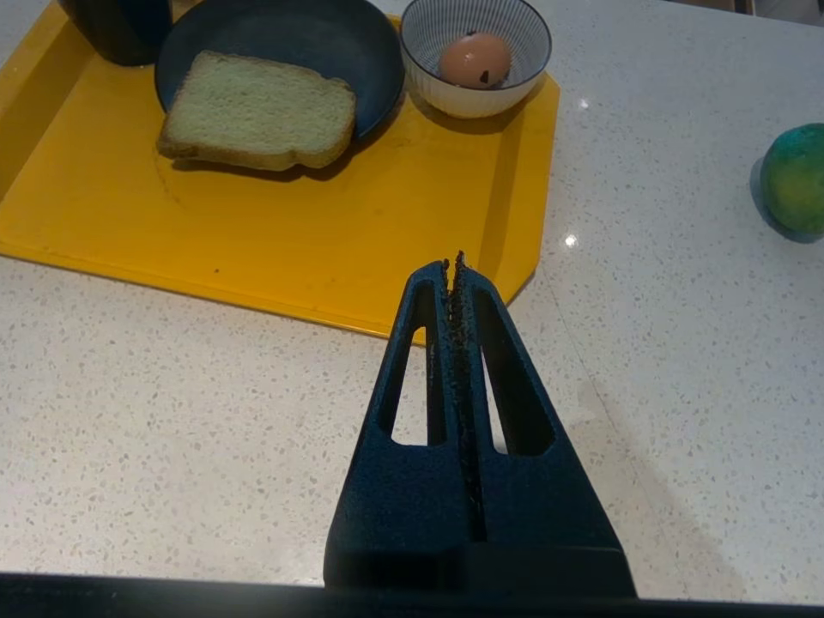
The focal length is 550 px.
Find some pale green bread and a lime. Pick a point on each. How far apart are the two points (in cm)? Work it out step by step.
Pale green bread: pixel (260, 117), depth ≈ 40.6 cm
Lime: pixel (814, 164), depth ≈ 37.8 cm
Offset in the image plane ≈ 39.5 cm
Depth offset = 40.6 - 37.8 = 2.8 cm
Total distance = sqrt(offset in the image plane^2 + depth offset^2) = sqrt(39.5^2 + 2.8^2) = 39.6 cm
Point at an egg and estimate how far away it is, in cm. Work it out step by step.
Pixel: (474, 65)
Opposite edges: (442, 55), (510, 65)
Span in the image = sqrt((510 - 442)^2 + (65 - 55)^2) = 69 px
Physical span ≈ 5.4 cm
Depth = focal length * physical span / span in the image = 550 * 5.4 / 69 = 43.0 cm
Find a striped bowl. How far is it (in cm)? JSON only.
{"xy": [463, 101], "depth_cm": 40.1}
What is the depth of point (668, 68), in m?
0.487
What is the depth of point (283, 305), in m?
0.368
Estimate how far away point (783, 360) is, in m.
0.378
